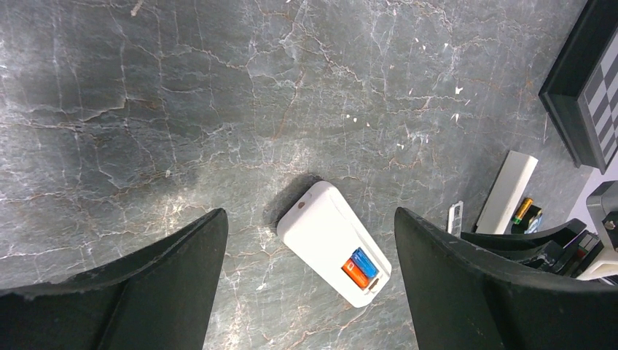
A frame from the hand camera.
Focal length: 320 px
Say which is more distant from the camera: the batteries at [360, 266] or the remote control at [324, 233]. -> batteries
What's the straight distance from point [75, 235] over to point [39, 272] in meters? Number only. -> 0.021
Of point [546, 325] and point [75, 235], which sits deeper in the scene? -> point [75, 235]
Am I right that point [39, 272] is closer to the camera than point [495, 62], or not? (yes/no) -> yes
